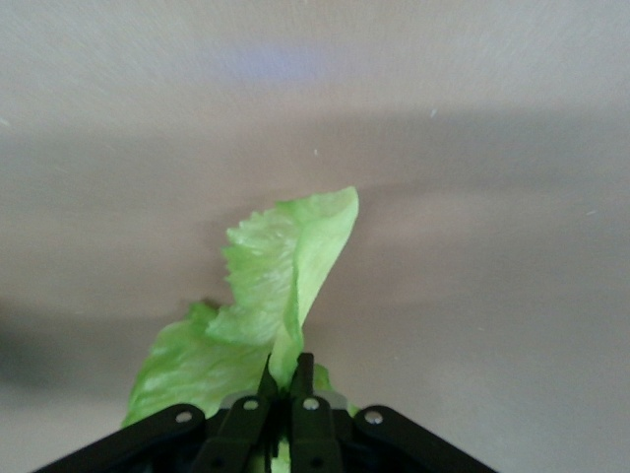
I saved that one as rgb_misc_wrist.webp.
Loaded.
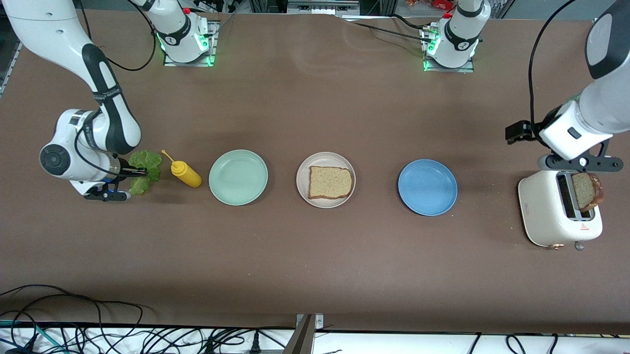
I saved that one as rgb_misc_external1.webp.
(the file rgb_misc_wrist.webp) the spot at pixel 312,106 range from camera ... 14.8 cm
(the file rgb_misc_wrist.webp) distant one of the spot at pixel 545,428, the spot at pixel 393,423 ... the spot at pixel 545,428
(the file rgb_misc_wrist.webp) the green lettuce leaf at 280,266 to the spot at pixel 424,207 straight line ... 6.7 cm
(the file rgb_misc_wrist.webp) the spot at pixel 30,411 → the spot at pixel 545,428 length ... 28.2 cm
